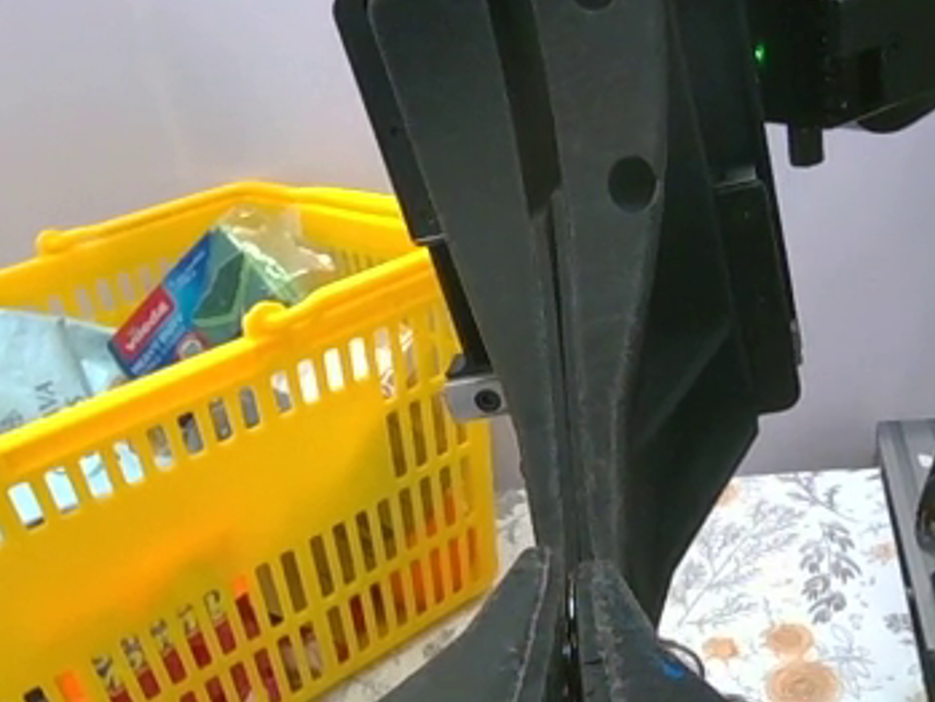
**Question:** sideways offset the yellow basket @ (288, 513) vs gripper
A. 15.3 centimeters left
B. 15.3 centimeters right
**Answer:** A

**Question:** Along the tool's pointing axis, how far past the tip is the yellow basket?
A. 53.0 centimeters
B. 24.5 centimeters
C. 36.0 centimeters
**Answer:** B

